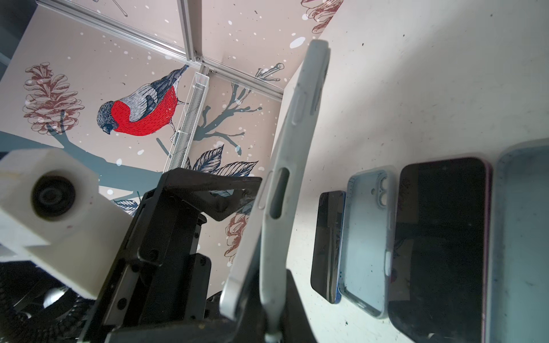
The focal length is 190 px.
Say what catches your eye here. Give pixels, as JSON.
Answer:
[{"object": "phone case", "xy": [296, 119]}]

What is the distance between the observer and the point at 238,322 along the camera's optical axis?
0.063 m

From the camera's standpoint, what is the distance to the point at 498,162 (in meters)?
0.139

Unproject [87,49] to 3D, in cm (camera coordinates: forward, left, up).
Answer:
(71.7, 69.4, 41.7)

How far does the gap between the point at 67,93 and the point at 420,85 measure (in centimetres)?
102.6

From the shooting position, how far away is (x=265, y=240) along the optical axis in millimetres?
75

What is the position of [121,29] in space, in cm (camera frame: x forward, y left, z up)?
(73.7, 58.3, 49.7)

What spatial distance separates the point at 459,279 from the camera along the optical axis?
0.467 feet

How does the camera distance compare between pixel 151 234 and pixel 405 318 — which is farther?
pixel 405 318

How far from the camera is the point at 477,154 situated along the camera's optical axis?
0.512 feet

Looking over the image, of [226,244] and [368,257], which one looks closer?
[368,257]

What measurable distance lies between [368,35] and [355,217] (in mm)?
302

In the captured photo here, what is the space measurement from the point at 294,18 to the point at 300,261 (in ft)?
2.060

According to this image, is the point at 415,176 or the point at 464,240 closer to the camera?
the point at 464,240

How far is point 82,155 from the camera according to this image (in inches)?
26.61

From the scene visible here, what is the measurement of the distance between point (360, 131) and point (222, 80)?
28.99 inches

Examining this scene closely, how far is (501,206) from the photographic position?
0.132m

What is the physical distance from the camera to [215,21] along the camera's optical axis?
2.139 ft
